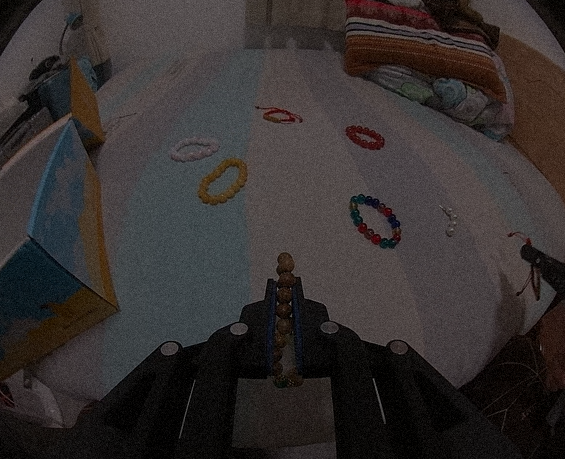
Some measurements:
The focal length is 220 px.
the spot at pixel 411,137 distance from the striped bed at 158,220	47.8 cm
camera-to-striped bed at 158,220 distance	21.7 cm
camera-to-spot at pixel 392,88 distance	65.9 cm
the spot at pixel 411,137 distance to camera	38.5 cm
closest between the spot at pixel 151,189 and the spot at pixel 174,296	the spot at pixel 174,296
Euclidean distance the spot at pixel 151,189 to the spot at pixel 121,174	8.7 cm
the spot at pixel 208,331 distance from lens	15.5 cm
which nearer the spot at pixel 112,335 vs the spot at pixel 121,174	the spot at pixel 112,335
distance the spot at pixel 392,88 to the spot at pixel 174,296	93.2 cm
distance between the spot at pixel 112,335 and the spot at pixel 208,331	9.8 cm
